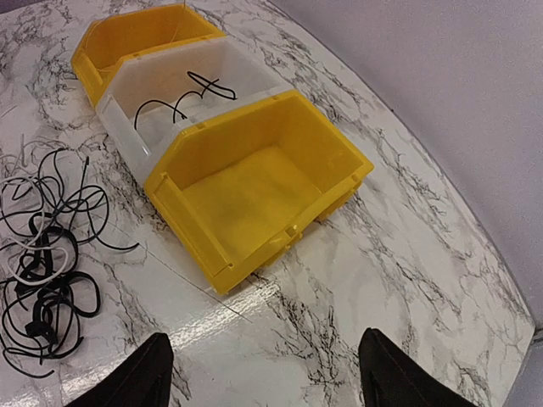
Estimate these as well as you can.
Would panning the wrist camera slightly right bring the translucent white bin located at column 155, row 75 nearer the image centre?

no

If the photo were rotated 180 degrees, which side would the translucent white bin located at column 155, row 75 end up on, right or left?

right

